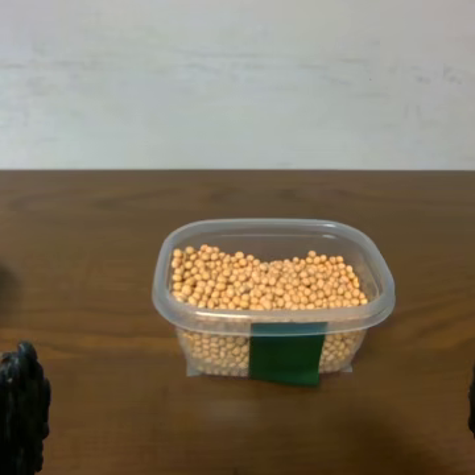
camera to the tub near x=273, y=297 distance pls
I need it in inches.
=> About 11.6 in.
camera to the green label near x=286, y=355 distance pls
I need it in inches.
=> About 10.7 in.
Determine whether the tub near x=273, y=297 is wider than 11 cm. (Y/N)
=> Y.
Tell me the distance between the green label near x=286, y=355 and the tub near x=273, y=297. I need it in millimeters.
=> About 41 mm.
